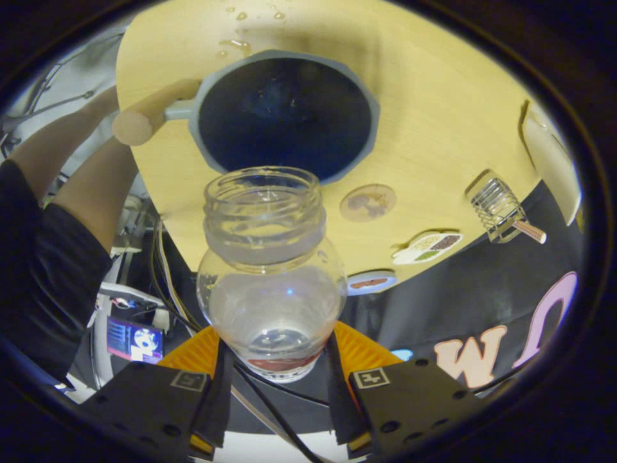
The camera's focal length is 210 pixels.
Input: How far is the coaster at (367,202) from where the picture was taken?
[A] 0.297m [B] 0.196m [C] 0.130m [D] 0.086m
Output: [A] 0.297m
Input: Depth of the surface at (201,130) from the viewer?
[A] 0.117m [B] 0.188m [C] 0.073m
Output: [C] 0.073m
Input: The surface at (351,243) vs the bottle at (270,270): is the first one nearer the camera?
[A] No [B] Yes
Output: [A] No
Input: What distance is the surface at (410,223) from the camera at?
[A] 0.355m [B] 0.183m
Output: [A] 0.355m
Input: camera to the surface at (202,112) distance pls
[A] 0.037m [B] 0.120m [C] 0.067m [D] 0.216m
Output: [C] 0.067m
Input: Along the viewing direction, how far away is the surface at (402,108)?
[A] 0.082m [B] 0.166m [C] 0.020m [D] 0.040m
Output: [B] 0.166m
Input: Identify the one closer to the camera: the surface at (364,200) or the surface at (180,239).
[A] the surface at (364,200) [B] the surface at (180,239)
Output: [A] the surface at (364,200)
